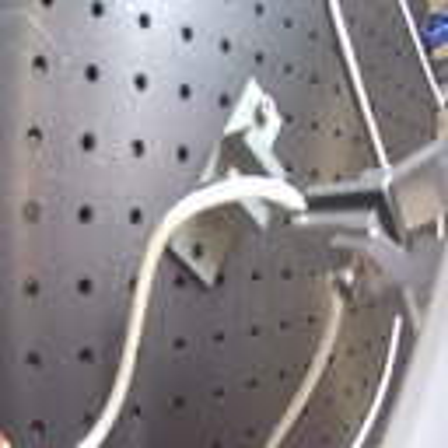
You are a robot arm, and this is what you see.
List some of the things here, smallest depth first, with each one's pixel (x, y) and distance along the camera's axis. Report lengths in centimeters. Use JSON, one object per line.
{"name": "metal pegboard", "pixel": [110, 113], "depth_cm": 16.2}
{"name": "grey metal bracket", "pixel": [246, 145], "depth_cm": 17.4}
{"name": "blue plastic object", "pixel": [435, 33], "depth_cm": 34.2}

